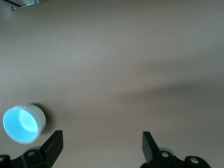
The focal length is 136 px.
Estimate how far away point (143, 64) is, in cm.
37.5
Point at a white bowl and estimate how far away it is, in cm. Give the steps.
Position in the image: (41, 119)
Endpoints: (22, 105), (26, 144)
Size in pixels = √((26 − 22)² + (144 − 105)²) = 39 px
Real size ≈ 12.3 cm
Depth = focal length × real size ÷ size in pixels = 136 × 12.3 ÷ 39 = 42.9 cm
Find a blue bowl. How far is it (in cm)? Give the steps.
Position in the image: (20, 125)
Endpoints: (22, 105), (26, 144)
Size in pixels = √((26 − 22)² + (144 − 105)²) = 39 px
Real size ≈ 12.3 cm
Depth = focal length × real size ÷ size in pixels = 136 × 12.3 ÷ 39 = 42.9 cm
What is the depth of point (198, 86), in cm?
36.3
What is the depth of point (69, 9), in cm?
37.9
